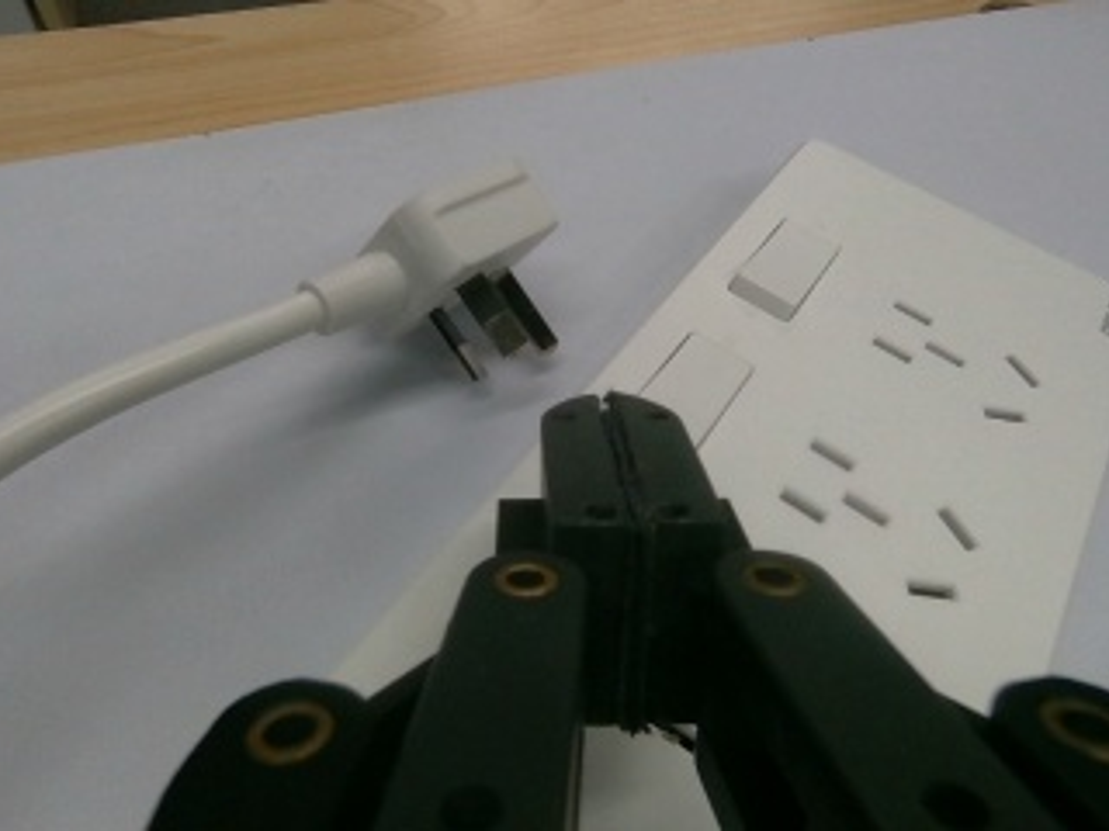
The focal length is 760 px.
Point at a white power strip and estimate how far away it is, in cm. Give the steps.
Position in the image: (885, 358)
Endpoints: (722, 244), (1086, 532)
Apparent size = sqrt((1086 - 722)**2 + (532 - 244)**2) = 464 px
True size ~ 8.5 cm
Depth = focal length * true size / apparent size = 760 * 8.5 / 464 = 13.9 cm
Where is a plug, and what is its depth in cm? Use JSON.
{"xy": [448, 247], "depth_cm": 13.6}
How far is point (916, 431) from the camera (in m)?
0.137
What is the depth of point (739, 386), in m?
0.138
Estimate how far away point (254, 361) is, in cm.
16.1
